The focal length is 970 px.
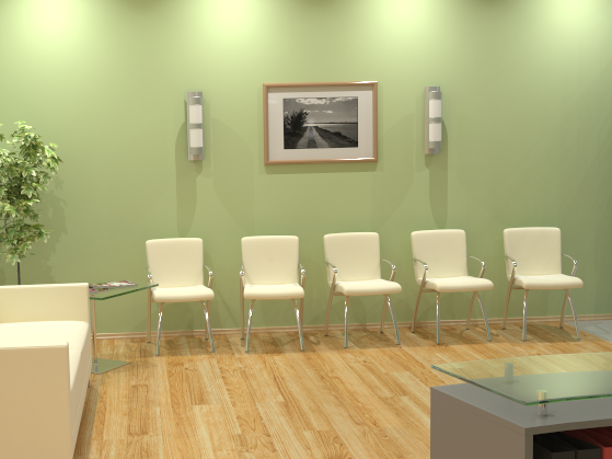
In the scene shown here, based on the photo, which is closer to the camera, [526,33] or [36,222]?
[36,222]

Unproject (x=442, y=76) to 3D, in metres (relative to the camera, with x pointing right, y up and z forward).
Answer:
(1.18, 1.33, 8.65)

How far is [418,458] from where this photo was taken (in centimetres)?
527

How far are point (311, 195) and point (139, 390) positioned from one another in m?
2.66

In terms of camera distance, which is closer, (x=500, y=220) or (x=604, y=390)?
(x=604, y=390)

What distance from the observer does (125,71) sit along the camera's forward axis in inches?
322

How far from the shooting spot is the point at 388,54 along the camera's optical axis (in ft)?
28.0

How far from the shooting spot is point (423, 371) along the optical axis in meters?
7.17

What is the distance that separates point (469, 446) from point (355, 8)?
6.49 metres

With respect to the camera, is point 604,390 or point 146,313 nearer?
point 604,390

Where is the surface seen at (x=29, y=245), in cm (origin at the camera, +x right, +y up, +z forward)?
(-217, -13, 744)

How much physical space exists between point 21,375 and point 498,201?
5294 millimetres

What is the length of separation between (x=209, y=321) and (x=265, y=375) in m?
0.98

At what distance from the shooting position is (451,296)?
8.85 meters

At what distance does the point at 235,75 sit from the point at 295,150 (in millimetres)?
827

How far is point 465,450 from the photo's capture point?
8.07 ft

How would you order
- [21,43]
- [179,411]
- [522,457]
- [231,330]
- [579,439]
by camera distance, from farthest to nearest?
[231,330] > [21,43] > [179,411] > [579,439] > [522,457]

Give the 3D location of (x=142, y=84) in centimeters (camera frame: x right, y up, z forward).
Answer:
(-139, 123, 821)

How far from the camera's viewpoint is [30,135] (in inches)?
296

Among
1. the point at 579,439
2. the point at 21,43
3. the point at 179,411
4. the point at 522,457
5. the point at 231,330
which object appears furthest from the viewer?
the point at 231,330

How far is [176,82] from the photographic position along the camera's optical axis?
27.1 ft

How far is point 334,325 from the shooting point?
8.69m

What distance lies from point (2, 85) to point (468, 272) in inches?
172
